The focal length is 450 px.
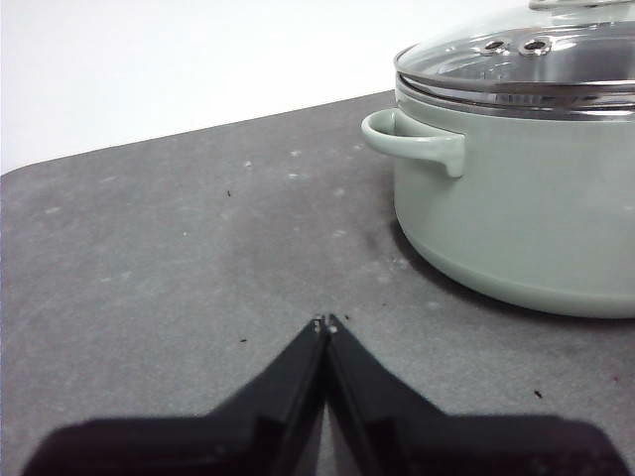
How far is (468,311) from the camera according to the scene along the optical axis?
300 mm

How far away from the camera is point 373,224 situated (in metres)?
0.412

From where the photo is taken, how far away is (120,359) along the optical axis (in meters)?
0.307

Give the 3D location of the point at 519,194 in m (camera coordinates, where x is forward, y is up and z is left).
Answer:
(0.234, 0.023, -0.101)

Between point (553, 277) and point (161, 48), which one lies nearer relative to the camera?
point (553, 277)

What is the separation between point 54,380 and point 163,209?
0.778 feet

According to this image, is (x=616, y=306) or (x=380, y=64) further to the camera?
(x=380, y=64)

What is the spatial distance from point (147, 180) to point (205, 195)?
11.4cm

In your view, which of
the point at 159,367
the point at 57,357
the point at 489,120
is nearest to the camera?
the point at 489,120

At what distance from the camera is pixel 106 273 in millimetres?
404

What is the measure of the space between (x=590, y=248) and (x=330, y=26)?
62.6 centimetres

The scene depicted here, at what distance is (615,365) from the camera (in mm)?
249

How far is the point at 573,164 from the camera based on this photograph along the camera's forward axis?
0.213 m

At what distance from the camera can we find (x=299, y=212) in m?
0.452

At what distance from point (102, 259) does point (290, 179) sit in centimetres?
21.3

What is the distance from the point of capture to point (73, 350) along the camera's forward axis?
32.1 cm

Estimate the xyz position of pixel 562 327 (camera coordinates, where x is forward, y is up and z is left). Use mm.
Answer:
(277, -55, -145)

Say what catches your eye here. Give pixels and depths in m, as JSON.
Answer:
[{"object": "steamer", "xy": [516, 198], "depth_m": 0.235}]
